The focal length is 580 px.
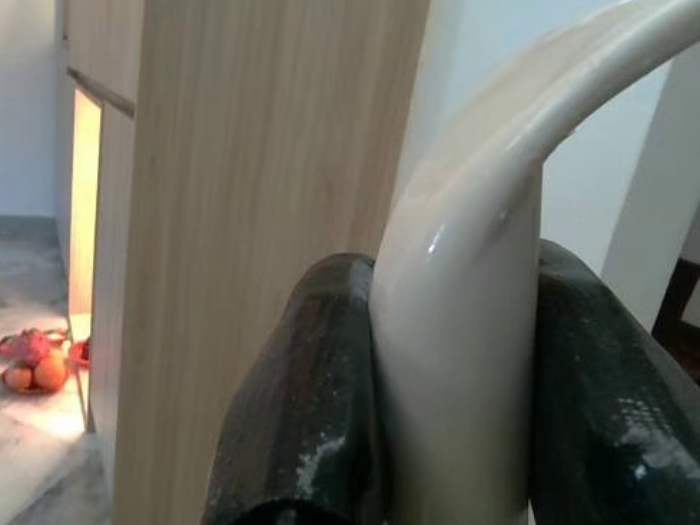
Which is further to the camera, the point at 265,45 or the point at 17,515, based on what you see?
the point at 17,515

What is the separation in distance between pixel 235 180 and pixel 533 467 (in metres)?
0.824

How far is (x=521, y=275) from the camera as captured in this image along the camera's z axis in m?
0.064

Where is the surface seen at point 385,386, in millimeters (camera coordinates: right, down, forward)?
(4, 14, 67)

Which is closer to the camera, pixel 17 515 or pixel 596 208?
pixel 596 208

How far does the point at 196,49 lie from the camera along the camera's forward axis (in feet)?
2.543

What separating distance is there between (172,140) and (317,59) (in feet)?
0.790

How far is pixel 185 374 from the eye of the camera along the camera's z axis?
0.925 metres

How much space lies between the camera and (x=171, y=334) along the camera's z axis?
893 millimetres

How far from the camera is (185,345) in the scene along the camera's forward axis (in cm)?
90.8

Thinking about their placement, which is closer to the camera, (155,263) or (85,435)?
(155,263)

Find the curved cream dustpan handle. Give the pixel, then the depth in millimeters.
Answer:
(487,255), 62 millimeters

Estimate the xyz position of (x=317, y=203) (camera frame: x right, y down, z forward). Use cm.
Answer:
(-5.3, -9.4, 92.4)

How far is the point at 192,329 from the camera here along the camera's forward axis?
2.973 ft

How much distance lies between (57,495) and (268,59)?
2.934 ft

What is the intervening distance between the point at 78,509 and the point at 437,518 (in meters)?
1.196

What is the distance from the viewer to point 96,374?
46.52 inches

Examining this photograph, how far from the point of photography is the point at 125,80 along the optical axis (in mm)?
860
